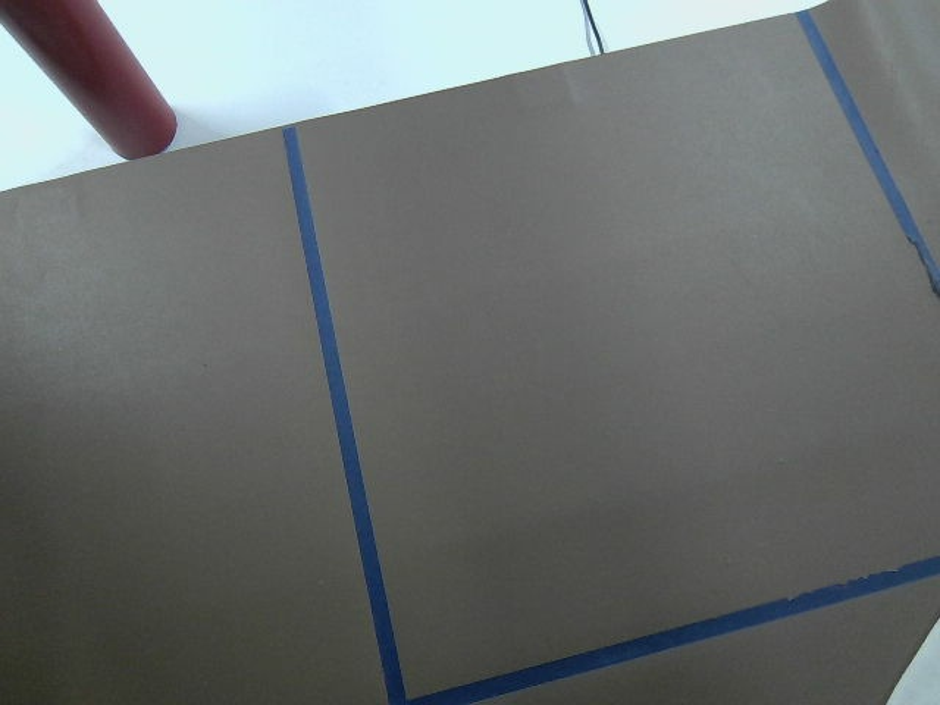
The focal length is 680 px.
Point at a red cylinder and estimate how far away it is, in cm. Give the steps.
Position in the image: (88, 72)
Endpoints: (63, 92), (122, 39)
Apparent span = sqrt((122 - 63)^2 + (92 - 39)^2) = 79 px
True span: about 6.0 cm
Distance = focal length * true span / apparent span = 680 * 6.0 / 79 = 51.6 cm
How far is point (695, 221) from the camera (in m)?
0.471
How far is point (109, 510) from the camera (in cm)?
42.2
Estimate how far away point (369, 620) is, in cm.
39.9
